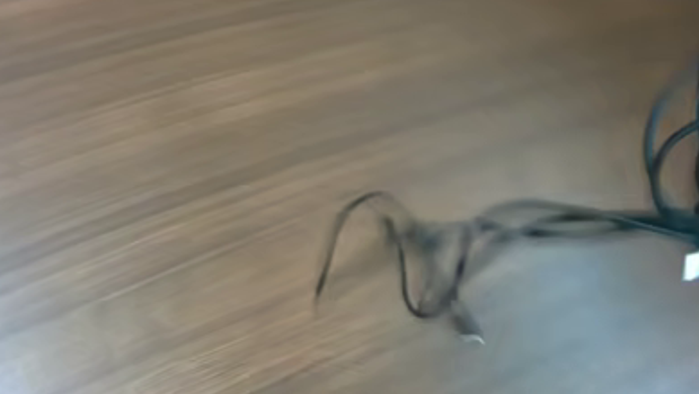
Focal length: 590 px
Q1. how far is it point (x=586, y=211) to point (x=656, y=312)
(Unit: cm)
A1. 11.4

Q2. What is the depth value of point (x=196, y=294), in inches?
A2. 17.5

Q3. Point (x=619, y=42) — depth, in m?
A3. 0.603

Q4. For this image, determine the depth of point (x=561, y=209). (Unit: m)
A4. 0.535

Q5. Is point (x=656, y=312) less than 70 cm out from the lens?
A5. Yes

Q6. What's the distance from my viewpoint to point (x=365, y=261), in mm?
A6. 480

